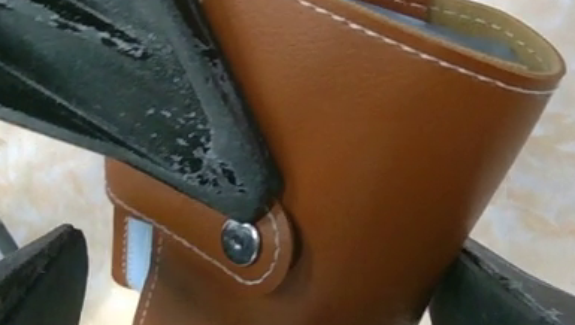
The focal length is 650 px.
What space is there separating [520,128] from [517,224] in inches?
8.96

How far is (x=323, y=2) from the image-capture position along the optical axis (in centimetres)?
9.7

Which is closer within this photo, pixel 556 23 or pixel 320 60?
pixel 320 60

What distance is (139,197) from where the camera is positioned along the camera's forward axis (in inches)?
5.30

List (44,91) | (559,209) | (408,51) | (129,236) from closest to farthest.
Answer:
(408,51)
(44,91)
(129,236)
(559,209)

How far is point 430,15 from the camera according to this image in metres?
0.11

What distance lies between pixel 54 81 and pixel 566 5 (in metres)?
0.28

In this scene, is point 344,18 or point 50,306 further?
point 50,306

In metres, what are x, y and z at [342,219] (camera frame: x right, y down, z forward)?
(0.009, 0.010, 0.111)

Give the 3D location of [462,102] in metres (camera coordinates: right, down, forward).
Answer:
(0.026, -0.009, 0.097)

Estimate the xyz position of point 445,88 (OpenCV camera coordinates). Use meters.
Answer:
(0.023, -0.011, 0.096)

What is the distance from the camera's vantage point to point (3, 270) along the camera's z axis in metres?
0.11

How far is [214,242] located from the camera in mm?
126

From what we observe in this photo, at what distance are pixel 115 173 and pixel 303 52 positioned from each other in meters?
0.06

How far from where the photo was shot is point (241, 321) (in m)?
0.13

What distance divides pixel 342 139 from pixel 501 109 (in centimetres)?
2.5

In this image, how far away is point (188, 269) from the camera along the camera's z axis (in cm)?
13.5

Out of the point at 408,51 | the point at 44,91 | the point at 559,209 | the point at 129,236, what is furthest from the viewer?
the point at 559,209

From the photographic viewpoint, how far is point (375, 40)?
0.314 ft

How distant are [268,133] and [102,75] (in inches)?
1.25

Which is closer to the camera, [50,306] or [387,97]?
[387,97]

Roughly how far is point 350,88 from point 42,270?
0.07 meters

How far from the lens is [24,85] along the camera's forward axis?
12.3 centimetres
